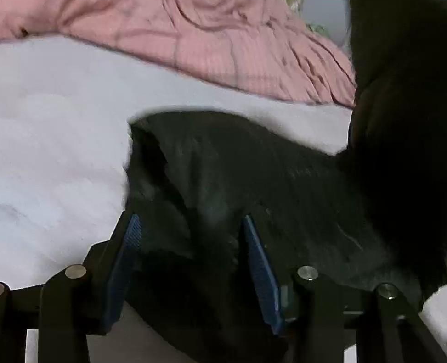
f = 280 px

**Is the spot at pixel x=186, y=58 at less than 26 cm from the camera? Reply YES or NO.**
NO.

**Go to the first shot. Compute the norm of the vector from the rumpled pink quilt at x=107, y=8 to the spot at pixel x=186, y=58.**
Approx. 20.3 cm.

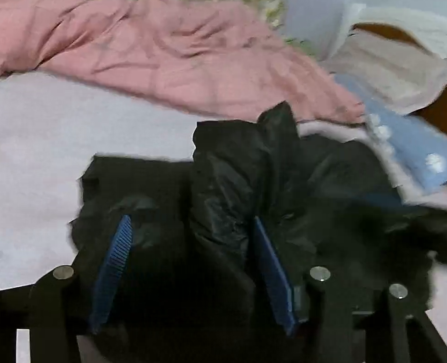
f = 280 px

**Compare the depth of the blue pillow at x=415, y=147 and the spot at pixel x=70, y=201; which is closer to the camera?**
The spot at pixel x=70, y=201.

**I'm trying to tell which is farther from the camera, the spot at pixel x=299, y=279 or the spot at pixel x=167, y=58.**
The spot at pixel x=167, y=58.

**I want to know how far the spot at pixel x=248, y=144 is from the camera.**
Approx. 13.4 cm.

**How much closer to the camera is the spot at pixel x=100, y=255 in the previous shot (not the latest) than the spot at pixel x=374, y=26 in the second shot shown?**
102.6 cm.

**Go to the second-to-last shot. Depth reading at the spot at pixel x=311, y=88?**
Approx. 60.0 cm.

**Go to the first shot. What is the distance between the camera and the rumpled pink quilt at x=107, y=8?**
Approx. 44.6 cm.

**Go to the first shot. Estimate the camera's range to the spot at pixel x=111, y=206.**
Approx. 22.6 cm.

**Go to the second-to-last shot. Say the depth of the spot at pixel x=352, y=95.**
Approx. 65.4 cm.

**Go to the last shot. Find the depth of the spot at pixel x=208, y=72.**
Approx. 54.3 cm.

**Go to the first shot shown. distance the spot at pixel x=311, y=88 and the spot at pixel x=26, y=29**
Approx. 62.1 cm.

